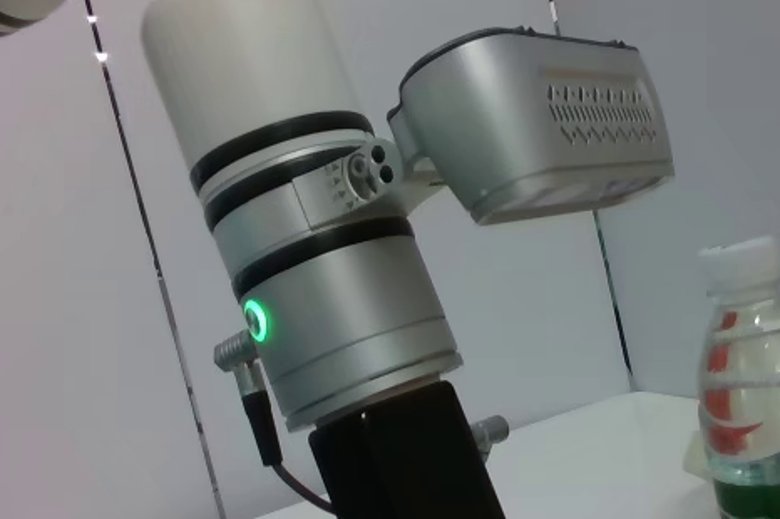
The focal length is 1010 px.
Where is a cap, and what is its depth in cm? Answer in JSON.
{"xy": [747, 263], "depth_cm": 41.4}
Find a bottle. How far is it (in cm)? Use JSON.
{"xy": [772, 414], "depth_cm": 41.1}
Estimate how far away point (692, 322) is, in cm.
89.8
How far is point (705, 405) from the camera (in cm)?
43.2
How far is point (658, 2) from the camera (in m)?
0.830
